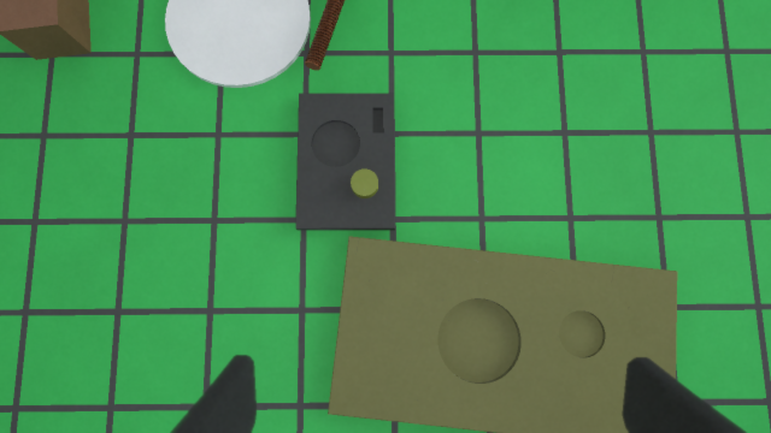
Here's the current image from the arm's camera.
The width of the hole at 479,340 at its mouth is 45mm.
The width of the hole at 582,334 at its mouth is 25mm.
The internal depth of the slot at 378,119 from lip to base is 4mm.
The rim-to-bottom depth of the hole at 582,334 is 3mm.
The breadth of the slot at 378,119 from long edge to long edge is 6mm.
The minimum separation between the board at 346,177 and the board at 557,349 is 4mm.
